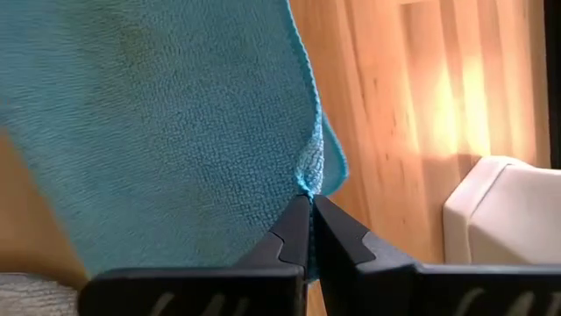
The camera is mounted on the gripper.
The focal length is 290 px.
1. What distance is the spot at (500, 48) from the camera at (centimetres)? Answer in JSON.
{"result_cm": 26.1}
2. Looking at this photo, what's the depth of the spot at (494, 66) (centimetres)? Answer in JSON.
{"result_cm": 26.0}
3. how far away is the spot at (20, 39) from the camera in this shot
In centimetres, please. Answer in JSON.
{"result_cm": 12.7}
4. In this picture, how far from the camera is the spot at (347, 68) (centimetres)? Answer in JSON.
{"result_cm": 19.7}
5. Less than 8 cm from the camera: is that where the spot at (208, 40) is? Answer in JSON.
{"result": false}
